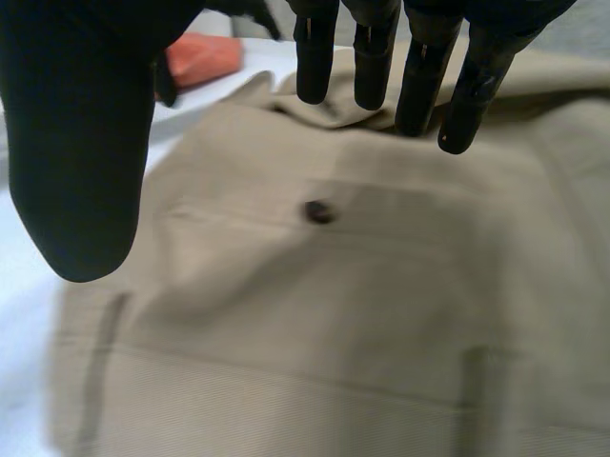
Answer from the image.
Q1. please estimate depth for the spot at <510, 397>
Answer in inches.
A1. Around 6.7 in.

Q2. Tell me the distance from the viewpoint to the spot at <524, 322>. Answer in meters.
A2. Around 0.195 m.

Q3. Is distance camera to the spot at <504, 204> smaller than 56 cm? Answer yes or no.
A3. Yes.

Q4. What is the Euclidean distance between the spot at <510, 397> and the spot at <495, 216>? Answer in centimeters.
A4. Around 12.9 cm.

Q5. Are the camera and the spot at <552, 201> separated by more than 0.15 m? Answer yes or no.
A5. Yes.

